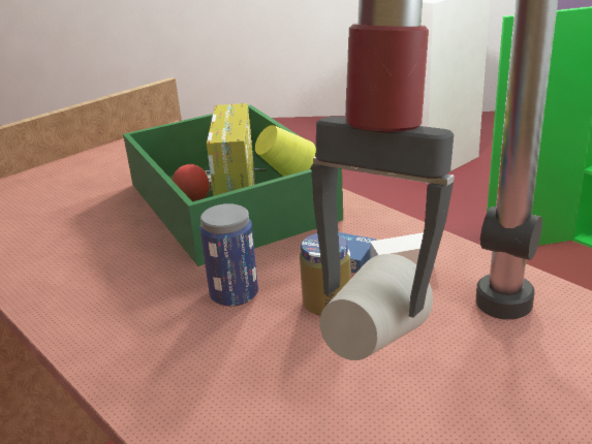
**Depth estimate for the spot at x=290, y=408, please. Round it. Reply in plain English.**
Around 0.90 m.

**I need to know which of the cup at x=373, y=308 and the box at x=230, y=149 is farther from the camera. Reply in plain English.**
The farther one is the box.

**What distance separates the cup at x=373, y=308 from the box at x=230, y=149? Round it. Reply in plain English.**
That's roughly 0.75 m.

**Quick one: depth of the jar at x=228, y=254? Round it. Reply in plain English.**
Close to 1.06 m.

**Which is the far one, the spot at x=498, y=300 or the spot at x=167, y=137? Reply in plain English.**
Looks like the spot at x=167, y=137.

